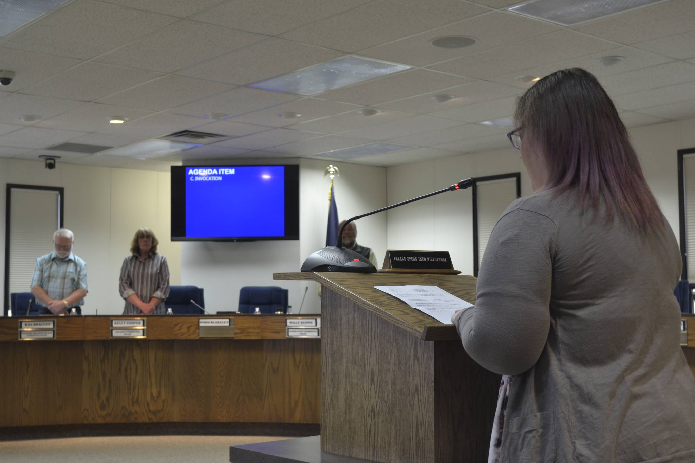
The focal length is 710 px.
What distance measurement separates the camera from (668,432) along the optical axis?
1.07 m

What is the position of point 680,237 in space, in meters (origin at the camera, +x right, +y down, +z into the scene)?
(3.31, 0.06, 7.11)

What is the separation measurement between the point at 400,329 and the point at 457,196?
774 cm

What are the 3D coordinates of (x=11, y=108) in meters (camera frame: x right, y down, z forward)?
(-2.93, -1.07, 6.23)

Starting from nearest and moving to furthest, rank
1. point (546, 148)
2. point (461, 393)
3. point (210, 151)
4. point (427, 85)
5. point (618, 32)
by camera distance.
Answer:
point (546, 148)
point (461, 393)
point (618, 32)
point (427, 85)
point (210, 151)

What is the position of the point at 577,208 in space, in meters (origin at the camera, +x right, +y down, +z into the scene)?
(0.36, -0.04, 1.11)

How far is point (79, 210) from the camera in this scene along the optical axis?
31.2ft

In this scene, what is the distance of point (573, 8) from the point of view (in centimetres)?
399

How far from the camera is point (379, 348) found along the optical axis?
1.55 m

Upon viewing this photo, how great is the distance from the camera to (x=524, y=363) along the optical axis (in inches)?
43.1

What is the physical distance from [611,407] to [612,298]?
0.53 feet

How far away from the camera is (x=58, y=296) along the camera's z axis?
6.65 m

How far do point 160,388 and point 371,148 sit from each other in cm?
416

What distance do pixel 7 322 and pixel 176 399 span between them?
134 centimetres

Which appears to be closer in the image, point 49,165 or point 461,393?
point 461,393

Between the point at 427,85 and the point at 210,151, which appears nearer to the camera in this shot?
the point at 427,85

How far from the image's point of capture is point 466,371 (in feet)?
4.93

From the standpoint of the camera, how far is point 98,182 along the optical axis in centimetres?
970

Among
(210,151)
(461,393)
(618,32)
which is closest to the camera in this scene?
(461,393)

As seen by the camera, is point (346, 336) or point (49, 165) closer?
point (346, 336)

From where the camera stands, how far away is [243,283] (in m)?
9.06

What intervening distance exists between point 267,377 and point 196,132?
3082 millimetres

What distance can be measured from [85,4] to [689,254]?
5.88 metres
